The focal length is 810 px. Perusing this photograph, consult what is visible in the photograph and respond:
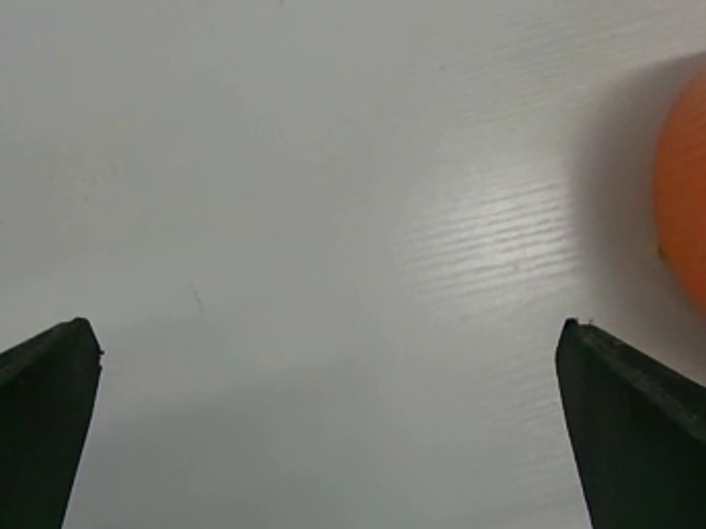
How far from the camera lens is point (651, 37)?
356 mm

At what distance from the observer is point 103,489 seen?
34.5cm

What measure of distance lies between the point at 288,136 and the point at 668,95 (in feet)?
0.559

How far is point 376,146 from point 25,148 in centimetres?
15.4

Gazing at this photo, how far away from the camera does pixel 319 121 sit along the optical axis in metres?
0.353

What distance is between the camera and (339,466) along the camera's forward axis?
0.346m

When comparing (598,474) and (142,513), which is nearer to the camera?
(598,474)

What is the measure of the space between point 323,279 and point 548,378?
10.7 centimetres

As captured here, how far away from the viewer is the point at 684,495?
9.4 centimetres

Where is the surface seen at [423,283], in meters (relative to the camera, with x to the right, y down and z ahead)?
(0.031, 0.008, 0.350)

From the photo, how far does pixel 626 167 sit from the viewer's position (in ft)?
1.159

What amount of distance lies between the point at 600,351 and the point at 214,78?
267 mm

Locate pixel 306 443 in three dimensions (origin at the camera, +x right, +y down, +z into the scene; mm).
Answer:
(-20, 77, 347)

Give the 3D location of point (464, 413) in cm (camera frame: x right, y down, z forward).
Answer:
(4.8, 6.4, 34.8)

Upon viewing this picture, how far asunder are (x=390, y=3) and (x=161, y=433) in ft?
0.702

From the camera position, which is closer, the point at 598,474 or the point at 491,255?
the point at 598,474

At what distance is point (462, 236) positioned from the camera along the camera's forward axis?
0.351 m

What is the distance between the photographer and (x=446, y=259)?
0.351 meters

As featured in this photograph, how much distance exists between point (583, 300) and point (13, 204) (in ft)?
0.829

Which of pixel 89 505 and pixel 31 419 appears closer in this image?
pixel 31 419

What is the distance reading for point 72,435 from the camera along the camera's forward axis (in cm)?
14.0
